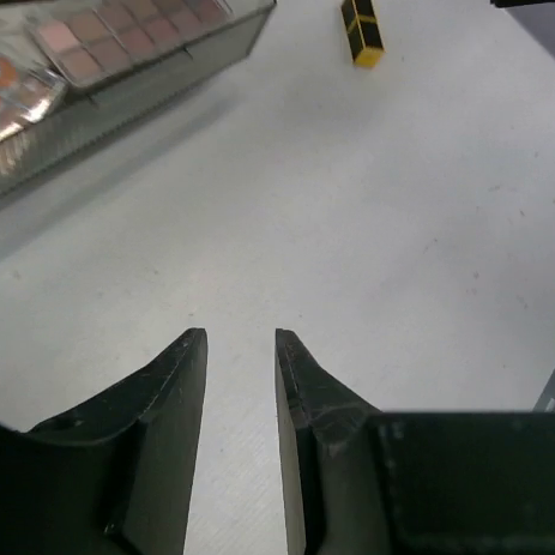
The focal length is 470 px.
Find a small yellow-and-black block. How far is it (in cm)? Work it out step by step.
Position in the image: (359, 18)
Edge pixels: (348, 34), (378, 27)
Apparent span = √((378 − 348)² + (34 − 27)²) = 31 px
Real span ≈ 2.9 cm
Distance = focal length × real span / apparent span = 470 × 2.9 / 31 = 44.0 cm
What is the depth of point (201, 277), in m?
0.34
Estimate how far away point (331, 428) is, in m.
0.07
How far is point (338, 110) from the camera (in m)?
0.43
